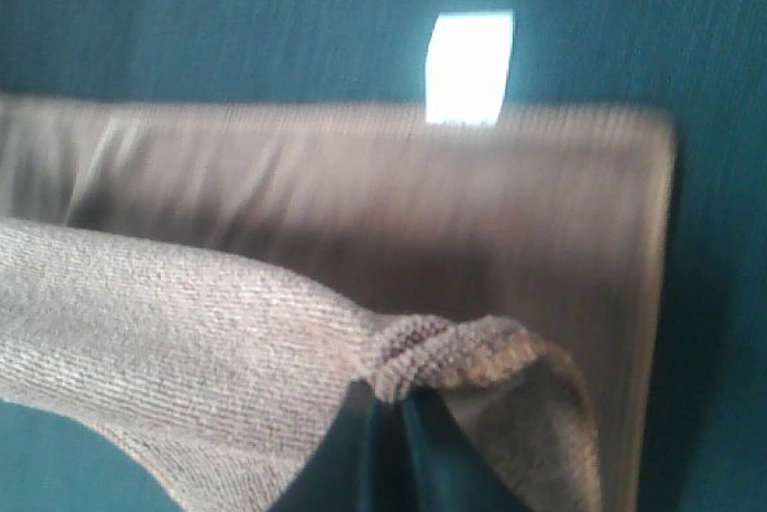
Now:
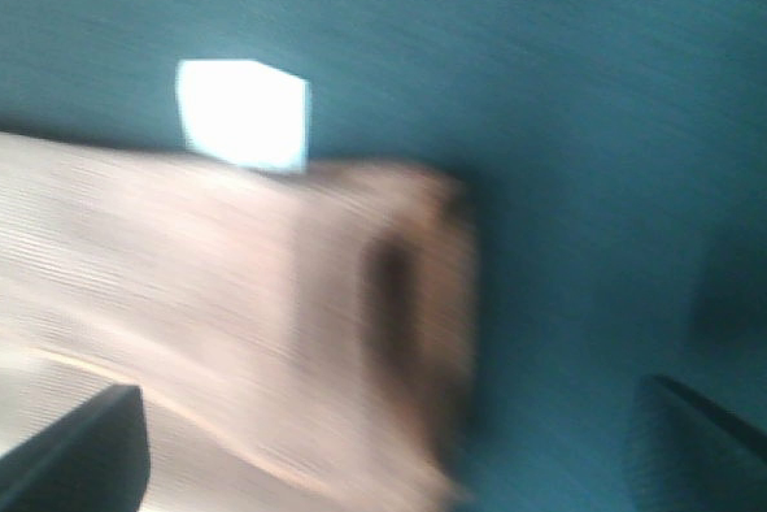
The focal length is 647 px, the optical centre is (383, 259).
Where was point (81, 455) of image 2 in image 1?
on the gripper
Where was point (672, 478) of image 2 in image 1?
on the gripper
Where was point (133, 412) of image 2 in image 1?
on the gripper
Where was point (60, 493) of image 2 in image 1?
on the gripper
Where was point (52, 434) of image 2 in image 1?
on the gripper
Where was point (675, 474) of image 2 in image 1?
on the gripper
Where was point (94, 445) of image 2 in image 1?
on the gripper
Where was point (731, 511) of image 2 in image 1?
on the gripper
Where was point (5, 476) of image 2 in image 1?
on the gripper
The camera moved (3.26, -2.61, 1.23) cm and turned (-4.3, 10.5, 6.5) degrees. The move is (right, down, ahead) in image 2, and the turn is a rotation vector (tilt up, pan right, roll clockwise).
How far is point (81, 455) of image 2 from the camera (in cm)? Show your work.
Match in image 1: it moves with the camera, so can't triangulate
Estimated depth ≈ 9.5 cm
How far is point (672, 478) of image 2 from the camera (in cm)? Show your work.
Match in image 1: it moves with the camera, so can't triangulate
Estimated depth ≈ 10.4 cm
